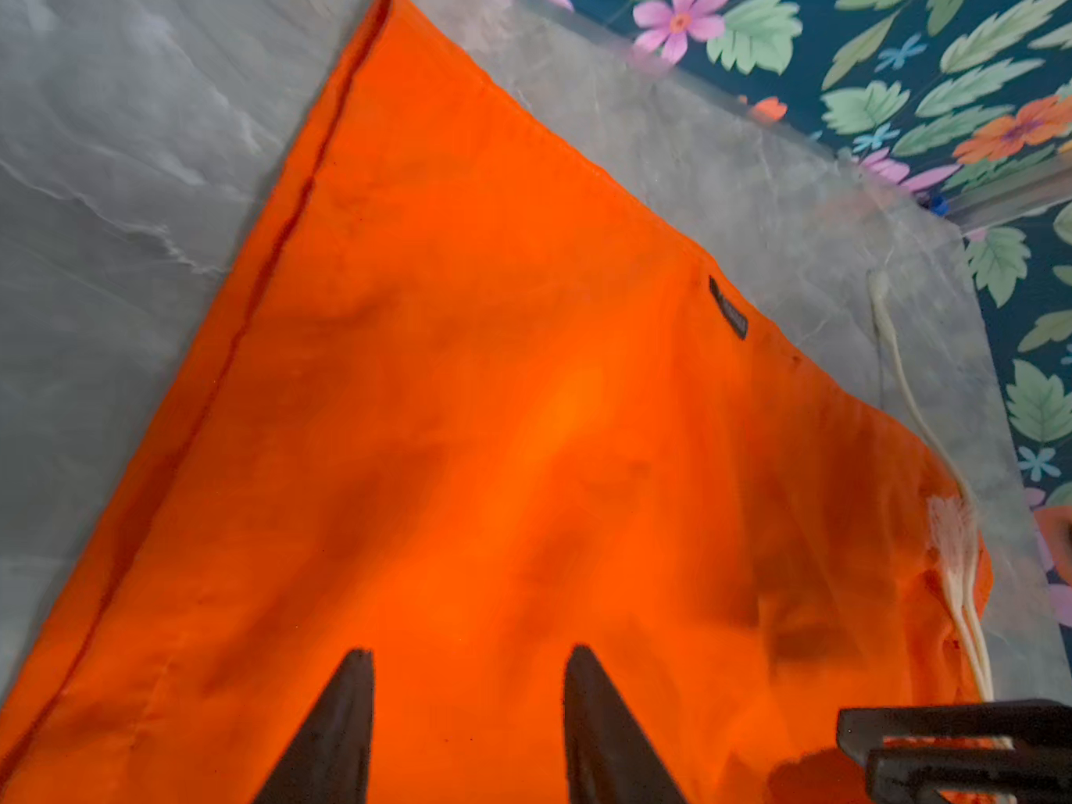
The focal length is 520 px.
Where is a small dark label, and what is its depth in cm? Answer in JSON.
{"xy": [734, 316], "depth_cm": 28.8}
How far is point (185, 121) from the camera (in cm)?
16.6
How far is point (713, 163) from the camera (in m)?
0.321
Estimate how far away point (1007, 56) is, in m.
0.374
